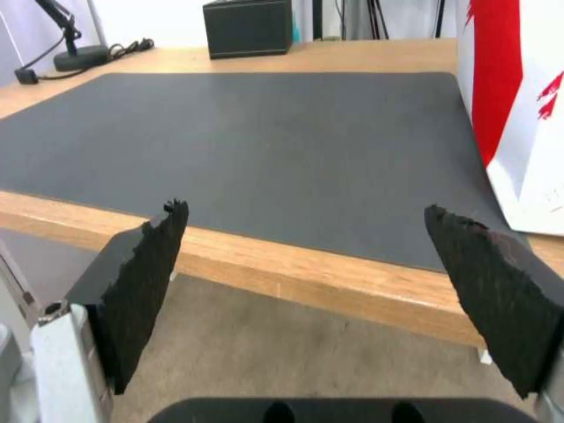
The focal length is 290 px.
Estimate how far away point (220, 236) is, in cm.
28.8
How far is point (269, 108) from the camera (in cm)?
49.0
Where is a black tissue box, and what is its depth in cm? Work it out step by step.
Position in the image: (241, 27)
Edges: (206, 30), (291, 24)
Apparent size = sqrt((291 - 206)**2 + (30 - 24)**2) = 85 px
Physical size ~ 20.9 cm
Depth = focal length * physical size / apparent size = 290 * 20.9 / 85 = 71.3 cm
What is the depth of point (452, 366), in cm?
100.9
